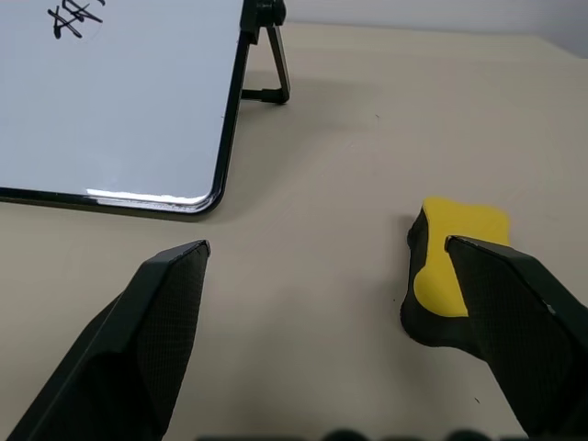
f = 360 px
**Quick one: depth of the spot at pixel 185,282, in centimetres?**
8.4 centimetres

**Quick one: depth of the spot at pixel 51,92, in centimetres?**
18.7 centimetres

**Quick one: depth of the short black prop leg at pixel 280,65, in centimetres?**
23.9 centimetres

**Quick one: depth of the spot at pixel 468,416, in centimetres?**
11.0 centimetres

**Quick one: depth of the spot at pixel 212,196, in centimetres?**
17.3 centimetres

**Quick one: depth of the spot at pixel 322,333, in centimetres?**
13.6 centimetres

